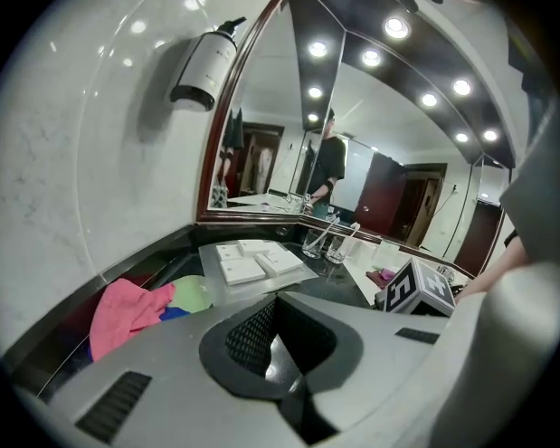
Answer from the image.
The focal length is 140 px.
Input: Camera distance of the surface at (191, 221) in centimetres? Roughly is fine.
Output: 29
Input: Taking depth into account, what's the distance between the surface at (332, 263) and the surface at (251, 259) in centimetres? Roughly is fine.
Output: 35
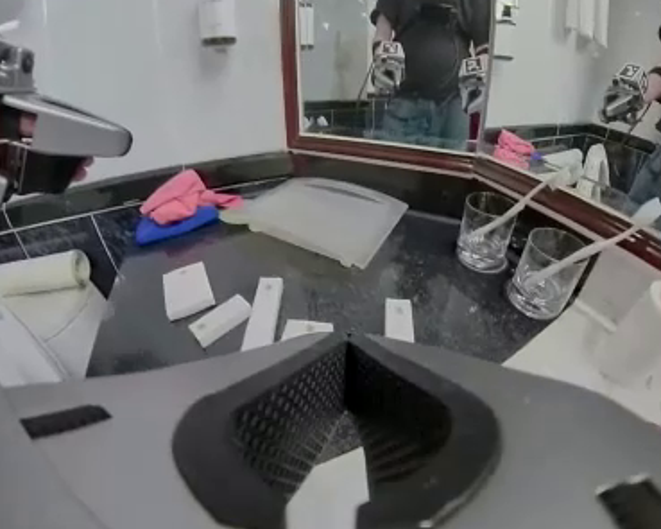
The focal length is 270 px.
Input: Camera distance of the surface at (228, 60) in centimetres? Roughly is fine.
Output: 40
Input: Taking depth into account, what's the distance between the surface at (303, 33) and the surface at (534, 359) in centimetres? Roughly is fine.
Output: 62
